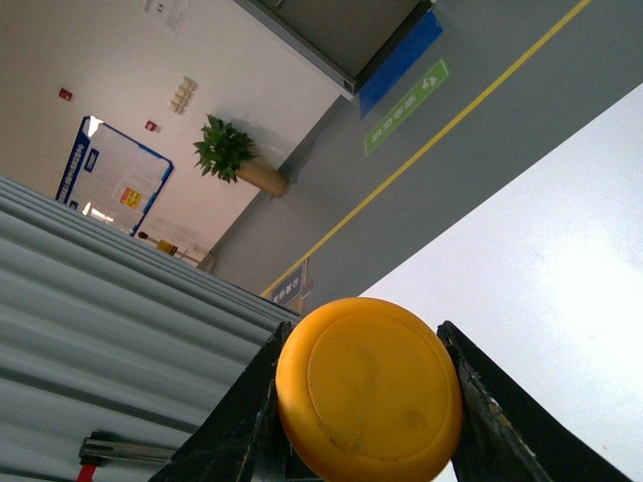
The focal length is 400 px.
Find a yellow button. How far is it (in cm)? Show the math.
Position in the image: (369, 389)
Edges: (277, 390), (458, 390)
Span in pixels = 458 - 277 = 181 px
True span ≈ 3.6 cm
Depth = focal length * true span / span in pixels = 400 * 3.6 / 181 = 8.0 cm
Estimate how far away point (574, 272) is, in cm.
39.4
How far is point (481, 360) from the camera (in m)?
0.082
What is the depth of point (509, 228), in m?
0.489
